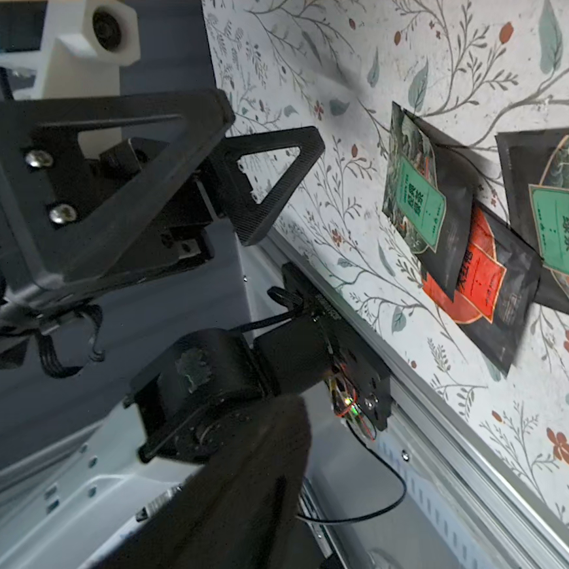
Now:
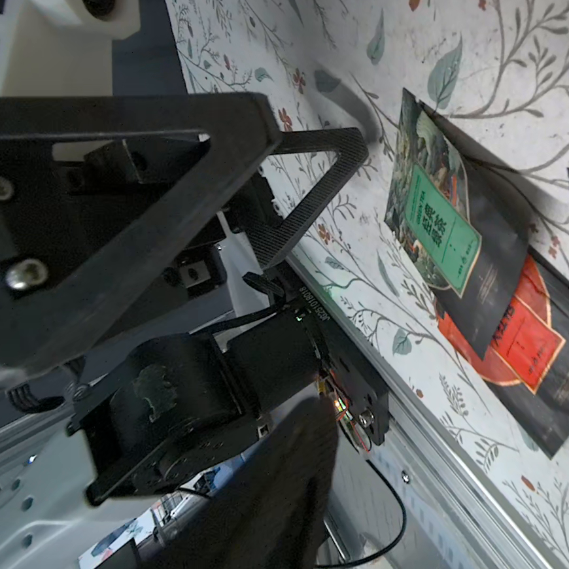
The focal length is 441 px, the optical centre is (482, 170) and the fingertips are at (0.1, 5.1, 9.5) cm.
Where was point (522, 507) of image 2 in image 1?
[495, 443]
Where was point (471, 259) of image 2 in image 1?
[440, 218]
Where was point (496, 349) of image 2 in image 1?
[462, 291]
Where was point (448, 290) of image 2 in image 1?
[427, 250]
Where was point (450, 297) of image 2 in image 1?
[428, 255]
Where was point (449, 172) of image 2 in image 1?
[423, 154]
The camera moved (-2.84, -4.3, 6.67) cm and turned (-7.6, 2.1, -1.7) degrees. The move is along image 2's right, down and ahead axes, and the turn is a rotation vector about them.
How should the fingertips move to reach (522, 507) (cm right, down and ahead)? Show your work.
In image 1: (495, 443)
Lens distortion: small
Without the rotation = (495, 443) rotated by (7.6, -2.1, 1.7) degrees = (472, 368)
Shift in y = 368 - 507 = -139 px
Pixels from centre = 368 - 170 = 198 px
Depth = (focal length * move down - pixels from centre * move ahead) / shift = (441 * (-4.3) - 198 * 6.67) / (-139) = (-1896.3 - 1320.66) / (-139) = -3216.96 / (-139) = 23.1 cm
Right of the camera: about 2.1 cm
Down from the camera: about 16.5 cm
From the fingertips = (right, down, depth) - fingertips = (2.1, 16.5, 23.1) - (0.1, 5.1, 9.5) = (2.0, 11.4, 13.6) cm
If I closed now, would that point be between the fingertips? no
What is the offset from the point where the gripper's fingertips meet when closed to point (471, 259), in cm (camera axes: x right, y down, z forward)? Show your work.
In image 1: (440, 218)
Lens distortion: small
Without the rotation = (440, 218) rotated by (7.6, -2.1, 1.7) degrees = (423, 158)
Shift in y = 158 - 259 = -101 px
Pixels from centre = 158 - 170 = -12 px
Depth = (focal length * move down - pixels from centre * move ahead) / shift = (441 * (-4.3) - (-12) * 6.67) / (-101) = (-1896.3 - (-80.04)) / (-101) = -1816.26 / (-101) = 18.0 cm
Right of the camera: about -0.4 cm
Down from the camera: about 3.4 cm
From the fingertips = (right, down, depth) - fingertips = (-0.4, 3.4, 18.0) - (0.1, 5.1, 9.5) = (-0.5, -1.7, 8.5) cm
If I closed now, would that point be between the fingertips? no
